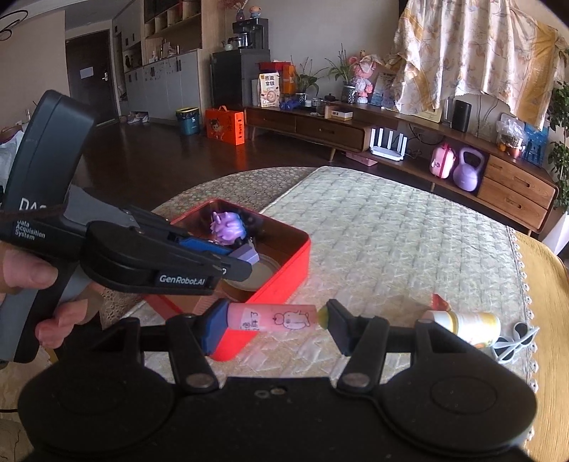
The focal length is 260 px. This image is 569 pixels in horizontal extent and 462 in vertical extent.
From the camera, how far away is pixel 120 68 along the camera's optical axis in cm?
352.2

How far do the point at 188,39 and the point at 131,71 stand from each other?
1.68m

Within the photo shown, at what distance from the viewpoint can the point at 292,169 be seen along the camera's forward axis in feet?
2.19

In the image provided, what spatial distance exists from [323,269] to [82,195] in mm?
316

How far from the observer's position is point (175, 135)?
9.041ft

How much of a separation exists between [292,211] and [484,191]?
143.3cm

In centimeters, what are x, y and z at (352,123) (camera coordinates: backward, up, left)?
(-167.8, 83.5, -51.6)

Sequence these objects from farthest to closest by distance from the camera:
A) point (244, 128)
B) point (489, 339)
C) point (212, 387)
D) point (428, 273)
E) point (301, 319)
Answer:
1. point (244, 128)
2. point (428, 273)
3. point (489, 339)
4. point (301, 319)
5. point (212, 387)

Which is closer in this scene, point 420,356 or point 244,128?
point 420,356

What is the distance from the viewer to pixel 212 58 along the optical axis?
6.941ft

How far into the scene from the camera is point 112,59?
3.37m

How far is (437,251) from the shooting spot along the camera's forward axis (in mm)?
405

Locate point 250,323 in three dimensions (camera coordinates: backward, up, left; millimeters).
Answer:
(-133, -42, 15)

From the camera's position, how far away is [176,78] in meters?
2.60

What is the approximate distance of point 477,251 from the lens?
402 mm

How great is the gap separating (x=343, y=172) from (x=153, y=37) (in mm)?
4176

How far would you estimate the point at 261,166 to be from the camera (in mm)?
1897

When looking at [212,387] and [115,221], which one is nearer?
[212,387]

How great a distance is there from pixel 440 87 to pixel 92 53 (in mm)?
5546

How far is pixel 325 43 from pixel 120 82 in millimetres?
4213

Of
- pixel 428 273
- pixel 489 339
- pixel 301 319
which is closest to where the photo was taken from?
pixel 301 319

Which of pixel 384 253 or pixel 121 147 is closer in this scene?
pixel 384 253

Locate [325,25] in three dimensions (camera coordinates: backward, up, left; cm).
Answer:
(-159.5, 176.4, -37.6)
